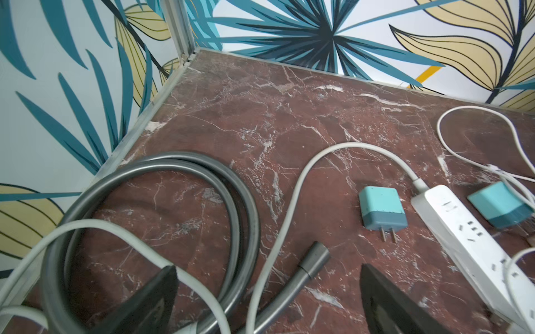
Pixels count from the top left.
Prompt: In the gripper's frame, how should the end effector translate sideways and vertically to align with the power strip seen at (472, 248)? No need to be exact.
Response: 23 cm to the right, then 8 cm down

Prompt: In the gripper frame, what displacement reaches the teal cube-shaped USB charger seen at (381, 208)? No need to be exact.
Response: 14 cm to the right, then 5 cm down, then 11 cm forward

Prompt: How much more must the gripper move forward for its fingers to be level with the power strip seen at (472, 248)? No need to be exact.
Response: around 8 cm

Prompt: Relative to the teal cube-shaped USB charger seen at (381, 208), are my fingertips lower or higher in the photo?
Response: lower

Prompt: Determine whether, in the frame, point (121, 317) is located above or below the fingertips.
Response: below

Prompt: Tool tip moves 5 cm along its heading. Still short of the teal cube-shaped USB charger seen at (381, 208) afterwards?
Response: yes

